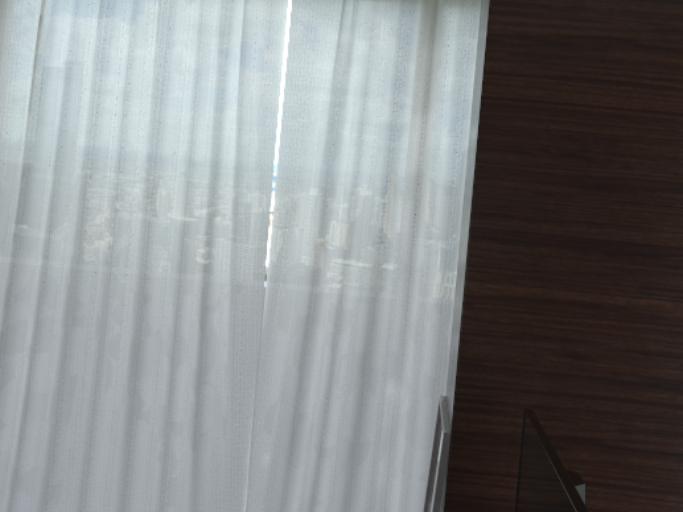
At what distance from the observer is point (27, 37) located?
4382mm

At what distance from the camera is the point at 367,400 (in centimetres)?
432

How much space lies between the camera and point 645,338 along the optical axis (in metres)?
2.60

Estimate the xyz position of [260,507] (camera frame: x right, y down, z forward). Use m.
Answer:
(-0.30, 0.93, 4.41)

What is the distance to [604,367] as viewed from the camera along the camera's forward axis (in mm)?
2611

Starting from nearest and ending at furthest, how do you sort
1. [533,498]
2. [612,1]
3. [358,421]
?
[533,498]
[612,1]
[358,421]

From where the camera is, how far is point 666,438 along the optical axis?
103 inches

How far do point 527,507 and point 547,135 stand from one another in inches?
32.2

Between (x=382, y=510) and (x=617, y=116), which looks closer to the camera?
(x=617, y=116)

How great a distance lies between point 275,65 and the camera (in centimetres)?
431

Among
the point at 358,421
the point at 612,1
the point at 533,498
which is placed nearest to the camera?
the point at 533,498

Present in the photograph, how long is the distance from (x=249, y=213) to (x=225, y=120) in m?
0.36

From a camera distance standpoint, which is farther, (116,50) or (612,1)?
(116,50)

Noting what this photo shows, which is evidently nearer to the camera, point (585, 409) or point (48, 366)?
point (585, 409)

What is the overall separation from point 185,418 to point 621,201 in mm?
2314

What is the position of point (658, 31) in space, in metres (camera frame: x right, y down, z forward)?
(0.71, -0.50, 2.57)

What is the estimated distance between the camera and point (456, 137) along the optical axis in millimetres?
4234

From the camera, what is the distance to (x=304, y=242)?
4.38m

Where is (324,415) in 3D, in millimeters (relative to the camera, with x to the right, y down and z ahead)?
(-62, 584, 4343)

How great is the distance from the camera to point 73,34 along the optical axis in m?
4.34

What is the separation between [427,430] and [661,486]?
1.75 meters

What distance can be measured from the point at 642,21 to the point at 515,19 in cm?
28

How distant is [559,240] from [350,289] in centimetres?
181
